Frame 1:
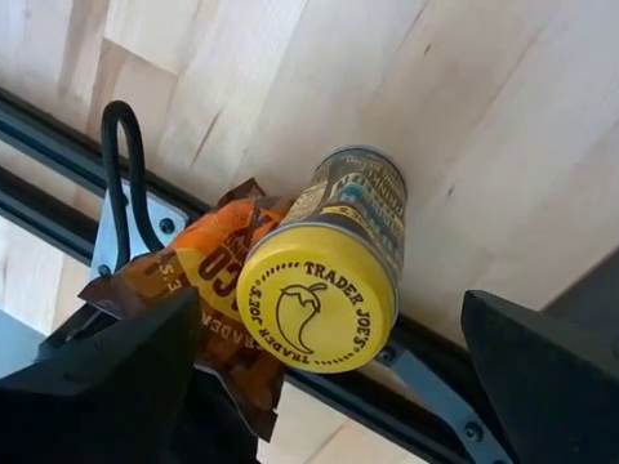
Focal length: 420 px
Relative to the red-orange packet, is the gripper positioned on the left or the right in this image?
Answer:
right
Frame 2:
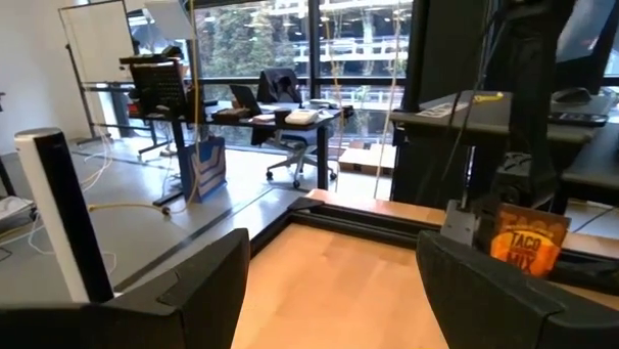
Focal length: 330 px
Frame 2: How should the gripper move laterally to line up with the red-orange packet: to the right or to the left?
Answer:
right
